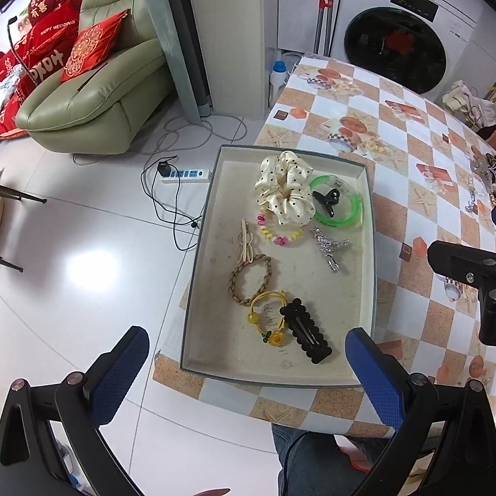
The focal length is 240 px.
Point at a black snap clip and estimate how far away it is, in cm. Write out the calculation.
Pixel: (306, 330)
Edges: (295, 338), (315, 325)
Size in pixels = sqrt((315 - 295)**2 + (338 - 325)**2) = 24 px
True size ~ 2.8 cm
Depth = focal length * true size / size in pixels = 240 * 2.8 / 24 = 28.0 cm
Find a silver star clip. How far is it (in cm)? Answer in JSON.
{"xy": [329, 248], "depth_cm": 28.4}
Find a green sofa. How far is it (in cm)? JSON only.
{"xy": [98, 87], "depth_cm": 52.6}
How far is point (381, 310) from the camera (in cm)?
27.6
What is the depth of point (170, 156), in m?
1.033
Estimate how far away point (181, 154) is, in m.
1.032
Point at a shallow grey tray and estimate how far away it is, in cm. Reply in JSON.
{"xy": [205, 267], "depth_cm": 29.4}
